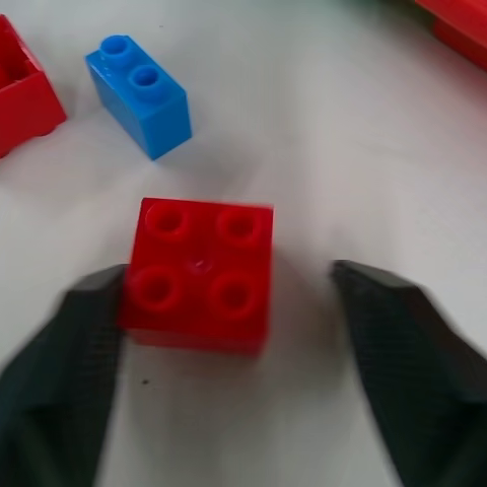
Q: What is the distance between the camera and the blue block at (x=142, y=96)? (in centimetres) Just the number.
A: 11.2
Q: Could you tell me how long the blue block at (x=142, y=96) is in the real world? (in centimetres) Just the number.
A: 3.6
